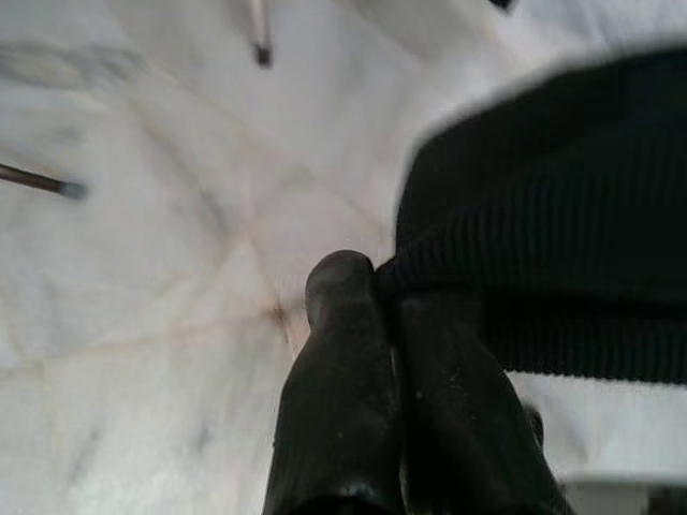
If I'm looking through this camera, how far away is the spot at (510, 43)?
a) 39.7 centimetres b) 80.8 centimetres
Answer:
b) 80.8 centimetres
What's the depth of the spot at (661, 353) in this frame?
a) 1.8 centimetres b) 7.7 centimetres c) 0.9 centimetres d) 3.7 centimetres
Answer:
b) 7.7 centimetres
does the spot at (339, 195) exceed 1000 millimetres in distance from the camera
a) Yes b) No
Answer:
b) No
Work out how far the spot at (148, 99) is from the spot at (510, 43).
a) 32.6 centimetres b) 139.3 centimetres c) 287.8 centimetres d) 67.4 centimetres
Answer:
d) 67.4 centimetres
